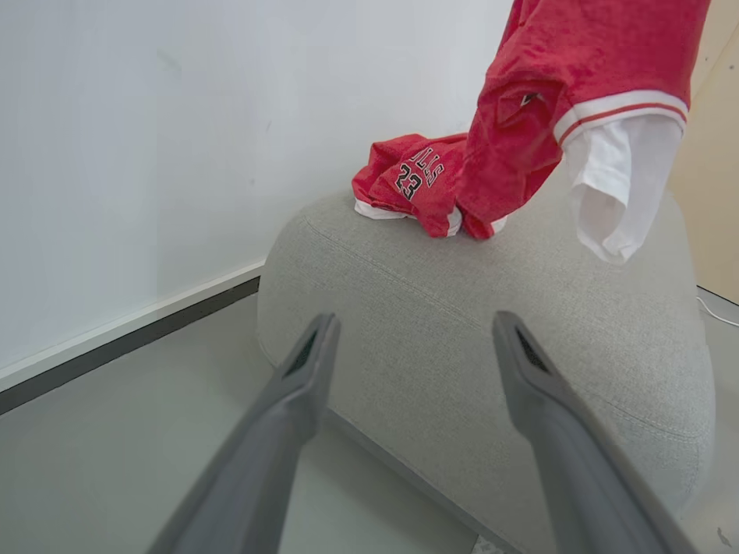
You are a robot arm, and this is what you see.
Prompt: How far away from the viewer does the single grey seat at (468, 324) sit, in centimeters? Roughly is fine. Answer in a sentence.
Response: Relative to the camera, the single grey seat at (468, 324) sits at a depth of 38 cm.

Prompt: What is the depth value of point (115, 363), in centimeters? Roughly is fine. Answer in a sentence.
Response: The estimated depth of point (115, 363) from the camera is 63 cm.

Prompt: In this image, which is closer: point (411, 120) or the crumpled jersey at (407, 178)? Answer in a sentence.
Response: When point (411, 120) and the crumpled jersey at (407, 178) are compared by distance to the camera, the closer is the crumpled jersey at (407, 178).

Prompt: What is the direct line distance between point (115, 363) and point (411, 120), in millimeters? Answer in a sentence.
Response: A straight line from point (115, 363) to point (411, 120) would be 845 mm long.

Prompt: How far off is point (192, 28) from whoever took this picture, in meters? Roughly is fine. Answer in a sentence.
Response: The distance from the camera to point (192, 28) is 0.50 m.

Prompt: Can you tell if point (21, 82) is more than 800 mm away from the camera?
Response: No

